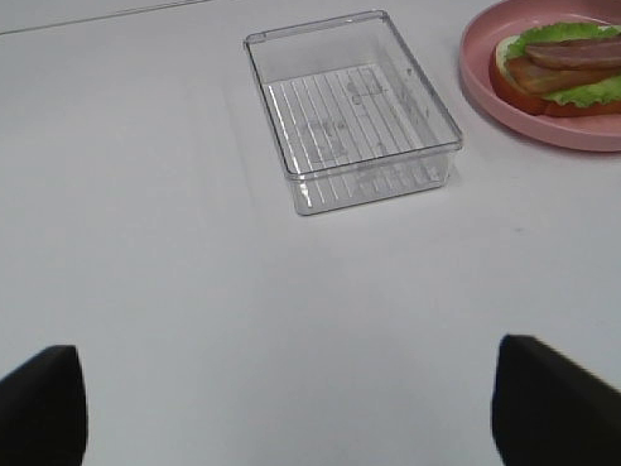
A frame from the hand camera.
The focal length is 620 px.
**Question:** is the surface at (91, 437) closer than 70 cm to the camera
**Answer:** yes

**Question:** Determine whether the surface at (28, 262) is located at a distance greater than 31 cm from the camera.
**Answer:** yes

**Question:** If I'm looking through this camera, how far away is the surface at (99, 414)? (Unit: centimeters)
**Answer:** ~37.8 cm

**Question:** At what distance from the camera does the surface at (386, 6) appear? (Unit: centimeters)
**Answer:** ~66.5 cm

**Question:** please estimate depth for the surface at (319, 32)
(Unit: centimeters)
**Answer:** ~56.7 cm

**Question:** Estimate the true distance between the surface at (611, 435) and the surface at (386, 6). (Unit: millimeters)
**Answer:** ~640 mm

